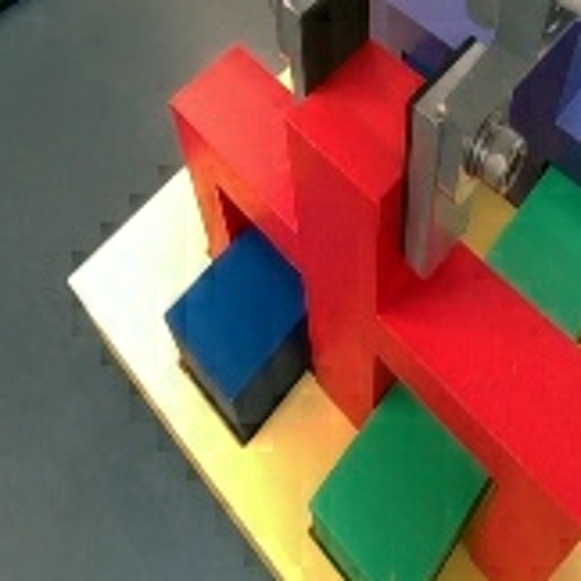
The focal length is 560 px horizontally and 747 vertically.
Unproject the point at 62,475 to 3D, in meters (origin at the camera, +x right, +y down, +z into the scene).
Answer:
(-0.104, 0.064, 0.268)

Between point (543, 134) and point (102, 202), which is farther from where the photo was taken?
point (102, 202)

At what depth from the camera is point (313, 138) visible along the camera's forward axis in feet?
0.447

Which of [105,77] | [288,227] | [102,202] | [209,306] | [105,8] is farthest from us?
[105,8]

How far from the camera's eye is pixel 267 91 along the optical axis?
198 millimetres

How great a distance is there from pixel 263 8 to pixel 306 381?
9.62 inches

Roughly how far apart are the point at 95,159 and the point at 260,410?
201mm

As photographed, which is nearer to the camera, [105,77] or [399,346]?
[399,346]

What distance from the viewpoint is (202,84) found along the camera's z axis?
7.97 inches

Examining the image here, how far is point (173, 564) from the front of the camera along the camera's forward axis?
0.245 meters

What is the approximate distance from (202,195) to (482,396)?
121 mm

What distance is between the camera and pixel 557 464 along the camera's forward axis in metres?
0.129

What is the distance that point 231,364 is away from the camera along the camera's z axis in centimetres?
19.0

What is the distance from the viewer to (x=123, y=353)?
0.746ft

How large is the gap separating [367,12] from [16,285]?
0.802ft

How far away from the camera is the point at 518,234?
0.196 metres

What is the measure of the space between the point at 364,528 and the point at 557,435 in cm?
5.9

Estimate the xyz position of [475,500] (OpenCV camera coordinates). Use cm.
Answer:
(5.5, 4.7, 16.1)

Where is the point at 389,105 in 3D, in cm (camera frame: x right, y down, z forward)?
(2.5, -3.5, 13.9)

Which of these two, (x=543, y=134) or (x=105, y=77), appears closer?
(x=543, y=134)

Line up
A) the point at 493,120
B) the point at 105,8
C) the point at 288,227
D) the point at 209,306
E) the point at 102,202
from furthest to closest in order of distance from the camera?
the point at 105,8
the point at 102,202
the point at 209,306
the point at 288,227
the point at 493,120

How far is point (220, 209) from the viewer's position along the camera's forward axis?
206mm

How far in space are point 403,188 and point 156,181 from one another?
9.08 inches
